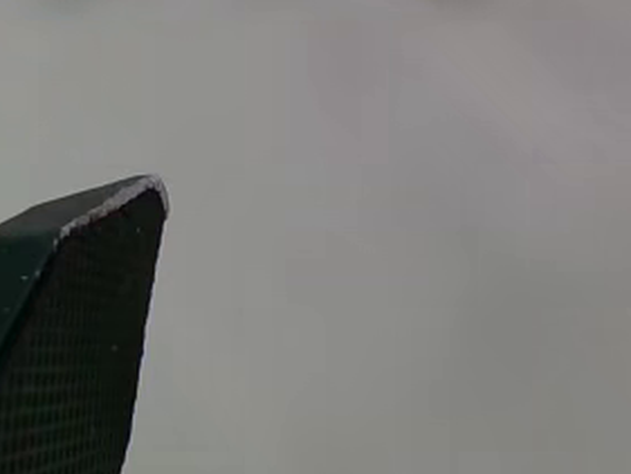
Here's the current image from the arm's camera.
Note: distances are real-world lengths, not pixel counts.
The point at (117, 436) to the point at (497, 12), how far?
22.0cm
Are the camera and the point at (497, 12) less than 50cm apart? Write 1 for yes and 0 for no.
1
camera to the point at (414, 14) distance pls
27.8cm
Distance of the point at (50, 241) from camera < 10cm? Write 1 for yes and 0 for no.
1
What is the depth value of the point at (48, 347)?
7.2cm
Along the viewing direction, how far away is the point at (41, 225)?
7.8cm
